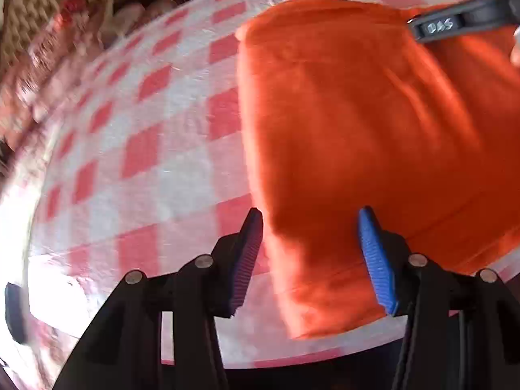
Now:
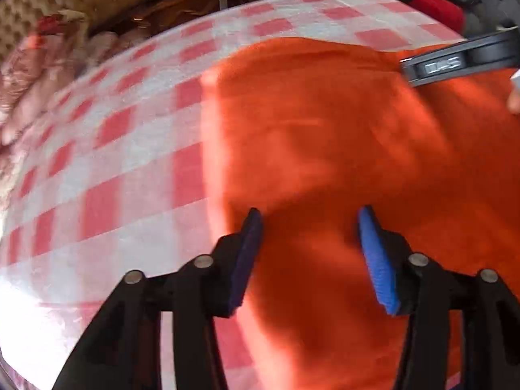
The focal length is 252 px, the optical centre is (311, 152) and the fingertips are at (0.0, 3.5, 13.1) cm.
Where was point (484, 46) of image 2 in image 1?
[475, 8]
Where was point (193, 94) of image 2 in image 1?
[226, 50]
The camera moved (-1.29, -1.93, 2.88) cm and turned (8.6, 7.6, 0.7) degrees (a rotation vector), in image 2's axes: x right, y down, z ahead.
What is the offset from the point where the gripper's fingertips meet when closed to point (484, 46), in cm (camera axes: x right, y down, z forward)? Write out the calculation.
Match in image 1: (475, 8)
Lens distortion: too large to triangulate
Estimated depth ≈ 11.5 cm
Right of the camera ≈ 10.5 cm
Down from the camera ≈ -6.4 cm
From the fingertips = (right, down, depth) - fingertips = (10.5, -6.4, 11.5) - (0.0, 3.5, 13.1) = (10.5, -9.9, -1.6) cm
Is that point where the fingertips would close? no
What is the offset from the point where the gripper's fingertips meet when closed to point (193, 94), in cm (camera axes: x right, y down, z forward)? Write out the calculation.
Match in image 1: (226, 50)
Lens distortion: too large to triangulate
Estimated depth ≈ 26.3 cm
Right of the camera ≈ -13.5 cm
Down from the camera ≈ -6.7 cm
From the fingertips = (right, down, depth) - fingertips = (-13.5, -6.7, 26.3) - (0.0, 3.5, 13.1) = (-13.5, -10.2, 13.2) cm
Is that point where the fingertips would close? no
